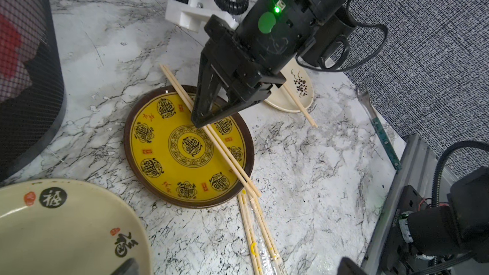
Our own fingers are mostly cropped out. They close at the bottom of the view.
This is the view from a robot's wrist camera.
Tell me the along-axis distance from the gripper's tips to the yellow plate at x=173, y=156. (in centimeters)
14.5
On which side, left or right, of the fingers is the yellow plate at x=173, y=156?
left
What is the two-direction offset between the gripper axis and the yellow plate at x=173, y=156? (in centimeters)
left: 6.7 / down: 2.9
